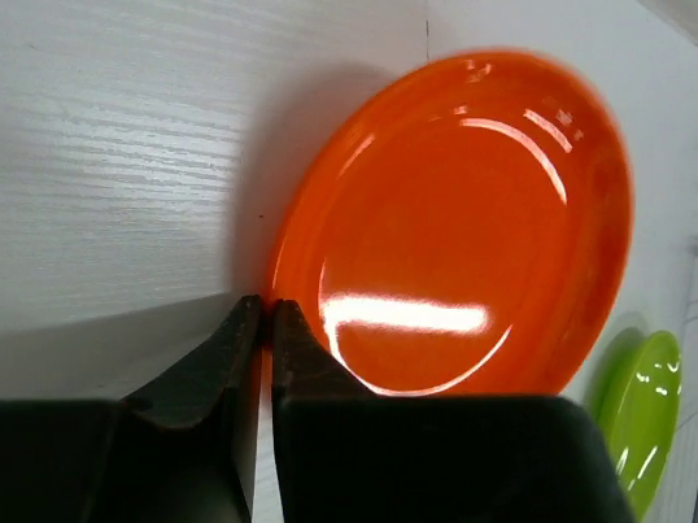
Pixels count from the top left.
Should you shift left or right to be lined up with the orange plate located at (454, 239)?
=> Right
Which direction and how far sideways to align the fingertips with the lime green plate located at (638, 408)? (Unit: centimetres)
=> 27.6 cm to the right
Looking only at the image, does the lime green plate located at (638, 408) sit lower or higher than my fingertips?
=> Lower
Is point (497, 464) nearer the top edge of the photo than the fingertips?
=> No
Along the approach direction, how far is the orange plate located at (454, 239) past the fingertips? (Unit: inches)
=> Approximately 1.6 in
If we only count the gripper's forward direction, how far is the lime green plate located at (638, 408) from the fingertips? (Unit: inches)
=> Approximately 2.7 in
